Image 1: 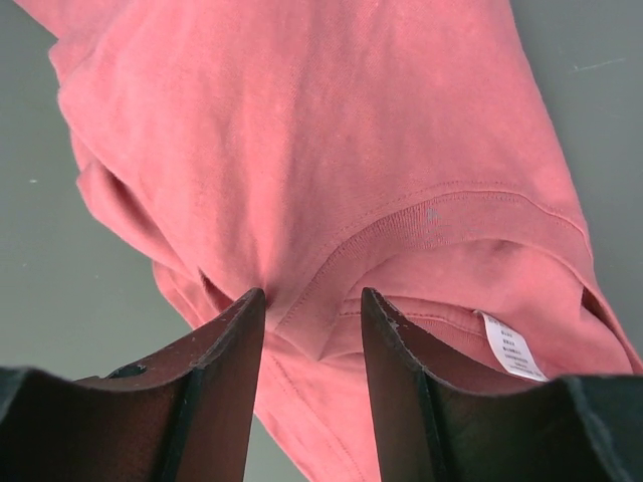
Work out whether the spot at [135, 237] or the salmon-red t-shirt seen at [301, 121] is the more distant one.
The spot at [135, 237]
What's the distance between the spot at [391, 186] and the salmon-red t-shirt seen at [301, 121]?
4.1cm
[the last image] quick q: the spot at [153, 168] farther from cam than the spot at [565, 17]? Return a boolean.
False
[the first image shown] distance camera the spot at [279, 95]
14.3cm
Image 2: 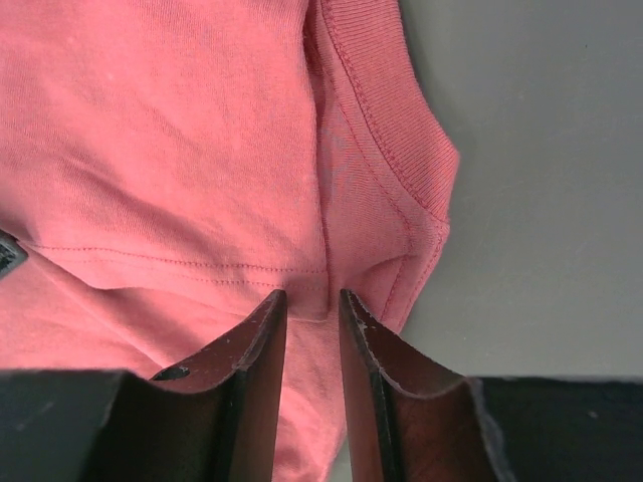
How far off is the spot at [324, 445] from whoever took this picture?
16.5cm
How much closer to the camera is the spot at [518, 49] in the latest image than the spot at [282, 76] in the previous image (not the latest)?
2.7cm
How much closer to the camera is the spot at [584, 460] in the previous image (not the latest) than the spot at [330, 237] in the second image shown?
10.9cm
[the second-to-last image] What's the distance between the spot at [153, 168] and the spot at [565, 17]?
19.4cm
